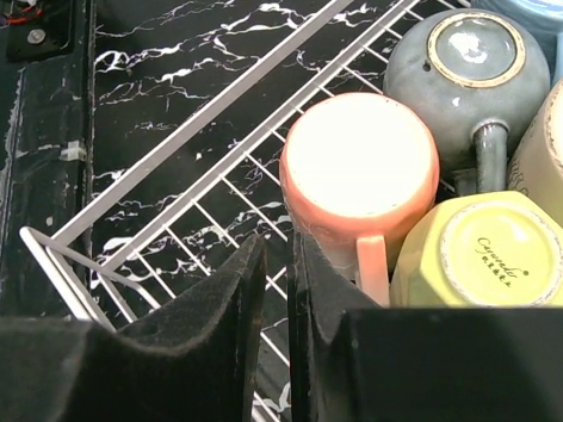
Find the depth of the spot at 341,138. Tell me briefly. Close to 23.8cm.
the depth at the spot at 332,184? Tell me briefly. Close to 22.9cm.
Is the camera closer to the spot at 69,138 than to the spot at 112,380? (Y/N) N
